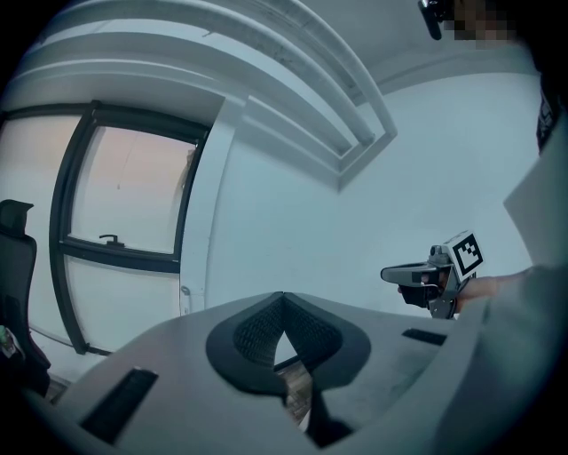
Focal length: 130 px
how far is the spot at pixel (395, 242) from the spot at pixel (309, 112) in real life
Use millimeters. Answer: 1054 mm.
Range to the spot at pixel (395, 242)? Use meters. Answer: 0.710 m.
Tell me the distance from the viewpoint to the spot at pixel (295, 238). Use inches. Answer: 33.2 in.
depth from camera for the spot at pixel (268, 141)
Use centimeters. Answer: 70.3 cm.
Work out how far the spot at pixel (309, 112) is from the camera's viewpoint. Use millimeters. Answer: 771 mm.
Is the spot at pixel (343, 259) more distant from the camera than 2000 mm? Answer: No.
